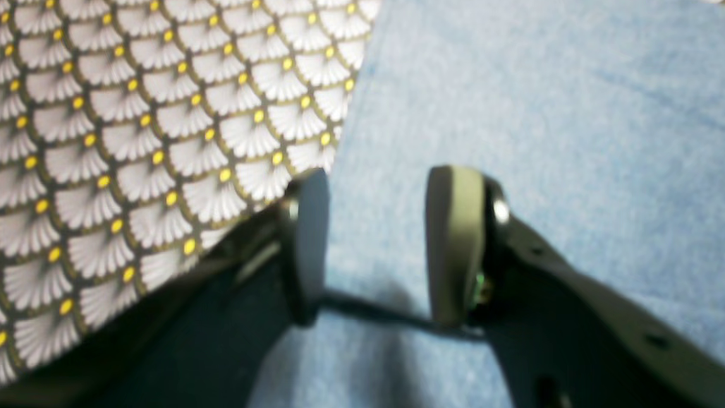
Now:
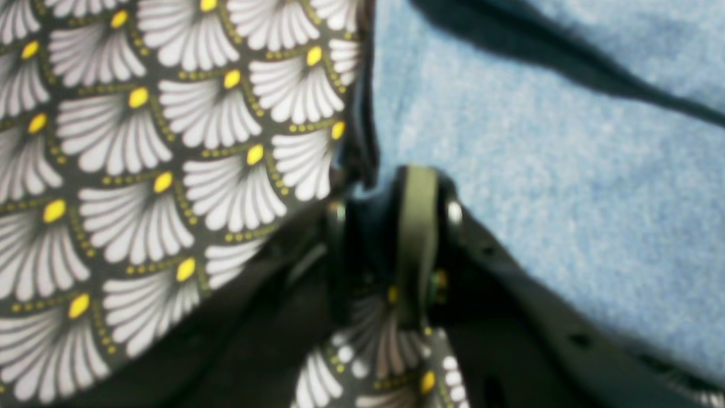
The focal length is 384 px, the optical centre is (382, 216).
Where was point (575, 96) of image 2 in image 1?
[439, 357]
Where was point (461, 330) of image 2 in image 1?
on the gripper
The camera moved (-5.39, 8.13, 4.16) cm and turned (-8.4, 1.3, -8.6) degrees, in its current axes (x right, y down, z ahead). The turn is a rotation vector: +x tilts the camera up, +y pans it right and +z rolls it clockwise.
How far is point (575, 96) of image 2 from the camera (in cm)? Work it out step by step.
Match in image 1: (439, 357)
Lens distortion: small
Without the rotation = (439, 357) rotated by (8.4, -1.3, 8.6) degrees = (411, 302)
Disparity in y = 302 - 96 = 206 px
Pixels from centre = 302 - 216 = 86 px
Depth = (focal length · move down - pixels from centre · move ahead) / disparity = (384 · 8.13 - 86 · 4.16) / 206 = (3121.92 - 357.76) / 206 = 2764.16 / 206 = 13.4 cm
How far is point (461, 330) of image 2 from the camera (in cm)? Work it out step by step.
Match in image 1: it moves with the camera, so can't triangulate
Estimated depth ≈ 8.8 cm
